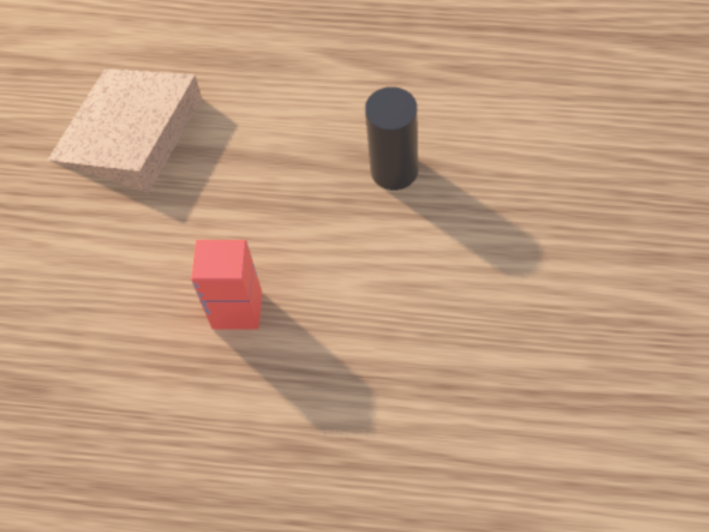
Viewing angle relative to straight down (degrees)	28
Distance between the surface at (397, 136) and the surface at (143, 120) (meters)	0.159
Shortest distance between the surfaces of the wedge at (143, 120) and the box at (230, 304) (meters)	0.079
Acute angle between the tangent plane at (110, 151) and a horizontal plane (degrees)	19
